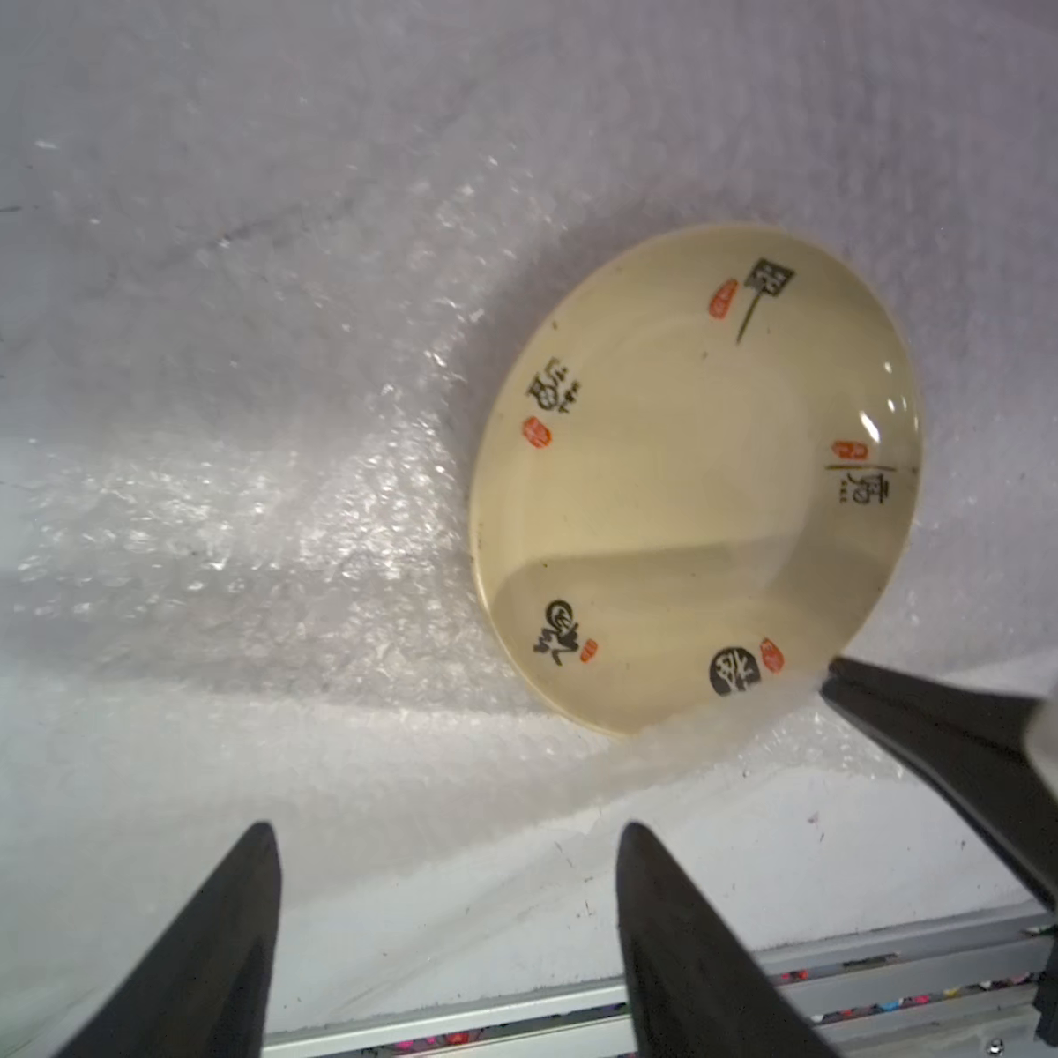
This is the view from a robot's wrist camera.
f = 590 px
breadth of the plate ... 161 mm
